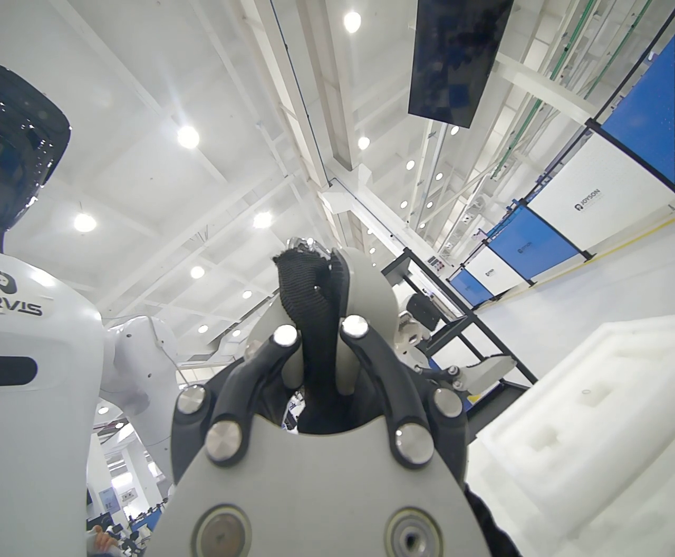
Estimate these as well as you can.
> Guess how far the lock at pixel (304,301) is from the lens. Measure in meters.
0.11 meters
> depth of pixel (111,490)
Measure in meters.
3.74 meters
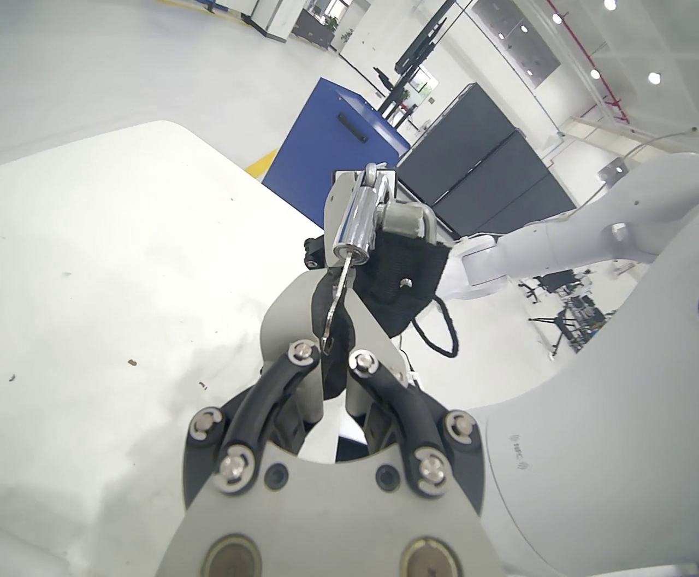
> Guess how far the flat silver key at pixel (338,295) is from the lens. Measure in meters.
0.12 meters
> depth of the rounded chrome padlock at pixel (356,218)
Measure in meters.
0.13 meters
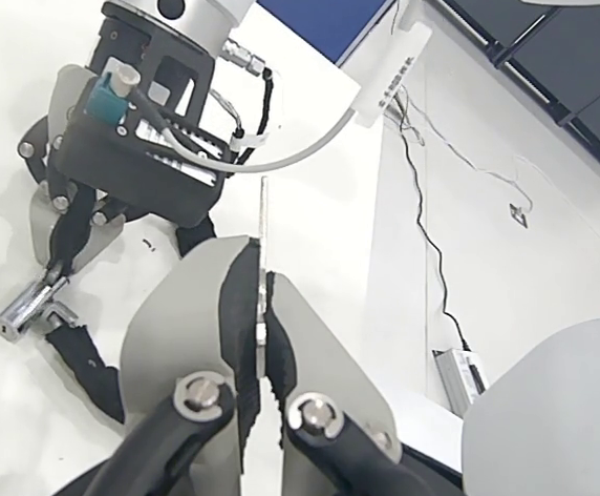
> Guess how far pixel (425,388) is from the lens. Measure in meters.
1.51 meters
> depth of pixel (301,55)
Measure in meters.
0.74 meters
